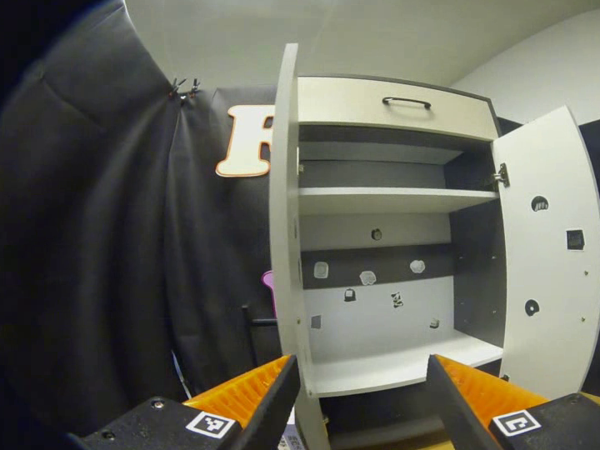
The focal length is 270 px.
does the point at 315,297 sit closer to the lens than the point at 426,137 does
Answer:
no
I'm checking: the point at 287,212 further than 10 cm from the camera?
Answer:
yes
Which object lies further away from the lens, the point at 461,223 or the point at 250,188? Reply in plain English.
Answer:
Of the pair the point at 461,223 and the point at 250,188, the one farther out is the point at 250,188.
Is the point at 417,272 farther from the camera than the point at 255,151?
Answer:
no
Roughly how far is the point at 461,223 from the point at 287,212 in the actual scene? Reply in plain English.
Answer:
The point at 461,223 and the point at 287,212 sit about 64.8 cm from each other.
